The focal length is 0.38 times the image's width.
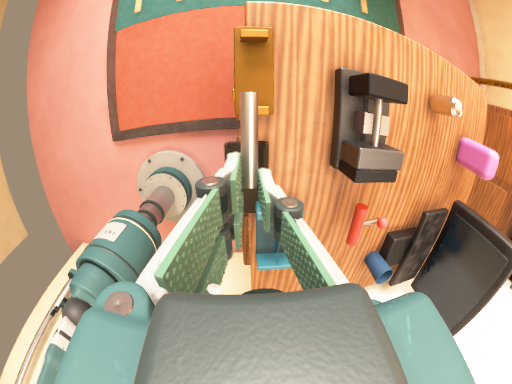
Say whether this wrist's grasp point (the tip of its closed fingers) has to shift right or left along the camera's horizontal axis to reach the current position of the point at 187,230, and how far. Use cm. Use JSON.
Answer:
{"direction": "left", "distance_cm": 2.3}

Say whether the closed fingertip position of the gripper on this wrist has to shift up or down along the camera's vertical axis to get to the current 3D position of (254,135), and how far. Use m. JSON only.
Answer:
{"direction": "up", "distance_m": 0.048}

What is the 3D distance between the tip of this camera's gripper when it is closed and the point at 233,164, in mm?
38

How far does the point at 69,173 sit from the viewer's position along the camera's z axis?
122.8 cm

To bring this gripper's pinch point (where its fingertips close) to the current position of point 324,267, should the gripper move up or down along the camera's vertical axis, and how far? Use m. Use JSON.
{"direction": "down", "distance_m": 0.034}

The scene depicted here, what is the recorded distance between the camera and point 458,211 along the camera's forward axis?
45.3 cm

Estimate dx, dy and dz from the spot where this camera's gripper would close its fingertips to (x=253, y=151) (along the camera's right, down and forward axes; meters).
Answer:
(0.003, -0.035, -0.007)

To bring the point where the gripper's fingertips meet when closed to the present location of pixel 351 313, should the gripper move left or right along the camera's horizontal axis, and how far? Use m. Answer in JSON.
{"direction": "right", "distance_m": 0.017}

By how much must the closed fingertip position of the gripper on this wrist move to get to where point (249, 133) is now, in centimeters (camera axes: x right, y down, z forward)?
(0.0, -4.9, -1.5)

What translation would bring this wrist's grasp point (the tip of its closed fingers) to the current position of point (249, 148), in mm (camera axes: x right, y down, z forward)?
(-1, -37, -9)

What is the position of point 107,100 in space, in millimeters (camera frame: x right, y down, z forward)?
(-1101, -678, 1028)

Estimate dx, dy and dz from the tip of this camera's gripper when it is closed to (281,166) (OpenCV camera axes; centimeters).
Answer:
(7.1, -6.5, 32.2)

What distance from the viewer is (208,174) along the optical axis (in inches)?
52.52

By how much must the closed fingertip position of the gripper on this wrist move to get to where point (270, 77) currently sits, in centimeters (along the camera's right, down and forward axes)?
(3.8, -25.7, 20.9)

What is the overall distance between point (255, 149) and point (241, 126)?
0.024 metres

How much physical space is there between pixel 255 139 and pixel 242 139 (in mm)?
11

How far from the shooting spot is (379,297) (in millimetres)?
745

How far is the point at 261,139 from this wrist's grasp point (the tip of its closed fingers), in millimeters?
317

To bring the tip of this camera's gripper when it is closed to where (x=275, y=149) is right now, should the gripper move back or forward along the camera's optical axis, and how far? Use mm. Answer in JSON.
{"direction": "forward", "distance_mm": 302}

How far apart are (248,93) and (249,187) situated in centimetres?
8.6
